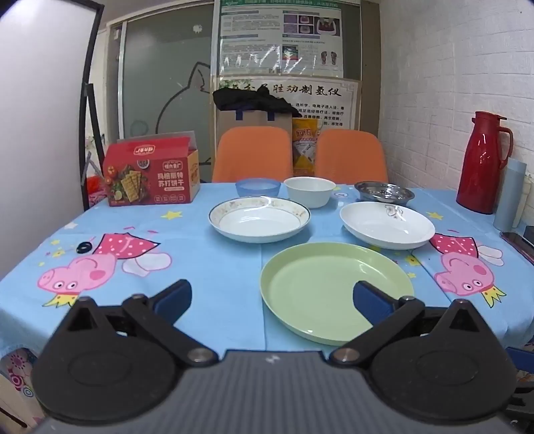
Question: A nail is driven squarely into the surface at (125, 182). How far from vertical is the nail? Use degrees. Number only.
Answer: 89

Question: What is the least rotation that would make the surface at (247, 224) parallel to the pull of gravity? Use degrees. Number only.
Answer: 86

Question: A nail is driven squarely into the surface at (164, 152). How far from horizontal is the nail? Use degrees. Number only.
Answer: 43

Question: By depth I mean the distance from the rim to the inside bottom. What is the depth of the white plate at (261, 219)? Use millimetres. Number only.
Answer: 24

